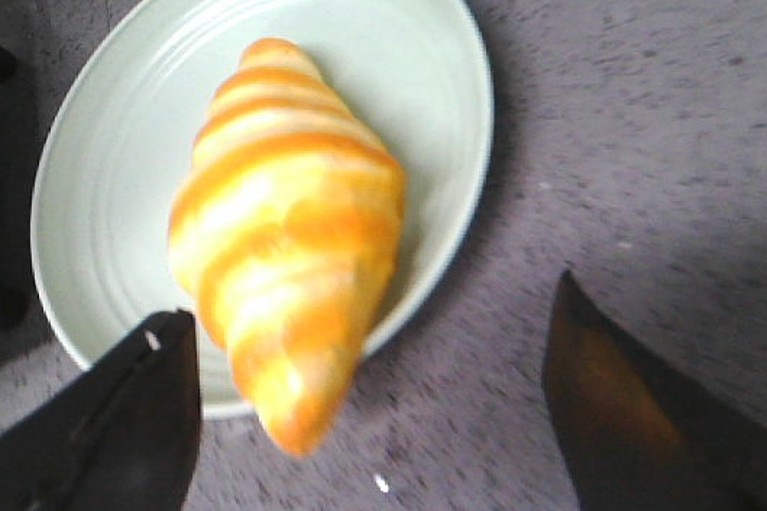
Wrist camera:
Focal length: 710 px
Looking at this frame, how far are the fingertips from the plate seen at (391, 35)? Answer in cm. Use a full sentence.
The straight-line distance between the gripper tips and the plate is 18.5 centimetres.
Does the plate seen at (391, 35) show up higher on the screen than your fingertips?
Yes.
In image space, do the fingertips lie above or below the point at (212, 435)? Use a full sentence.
In the frame, the fingertips are above the point at (212, 435).
